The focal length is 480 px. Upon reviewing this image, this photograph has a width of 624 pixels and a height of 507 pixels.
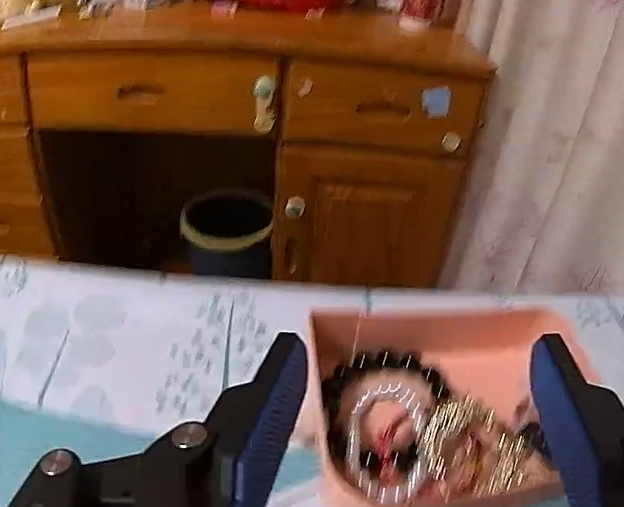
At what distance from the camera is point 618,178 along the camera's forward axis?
44.7 cm

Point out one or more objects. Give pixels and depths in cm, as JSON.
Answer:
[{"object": "pink tray", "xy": [432, 331], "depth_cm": 30.2}]

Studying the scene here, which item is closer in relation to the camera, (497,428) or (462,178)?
(497,428)

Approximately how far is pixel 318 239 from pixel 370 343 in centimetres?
62.7

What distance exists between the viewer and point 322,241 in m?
0.93

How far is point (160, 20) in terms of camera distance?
29.79 inches

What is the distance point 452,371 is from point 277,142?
58.6cm

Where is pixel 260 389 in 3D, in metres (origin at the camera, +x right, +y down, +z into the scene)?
(-0.012, 0.029, 0.099)

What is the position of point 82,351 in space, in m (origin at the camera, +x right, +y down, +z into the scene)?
(-0.164, 0.069, 0.304)

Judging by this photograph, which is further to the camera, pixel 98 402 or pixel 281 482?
pixel 98 402

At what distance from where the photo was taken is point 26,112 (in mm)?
759

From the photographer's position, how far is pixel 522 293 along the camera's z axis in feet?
1.98

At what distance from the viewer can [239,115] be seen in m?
0.77

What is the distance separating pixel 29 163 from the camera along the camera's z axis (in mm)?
819

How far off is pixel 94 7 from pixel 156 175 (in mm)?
545

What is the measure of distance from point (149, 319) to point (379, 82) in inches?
21.74

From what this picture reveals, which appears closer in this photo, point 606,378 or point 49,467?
point 49,467

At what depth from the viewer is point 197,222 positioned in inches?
45.81
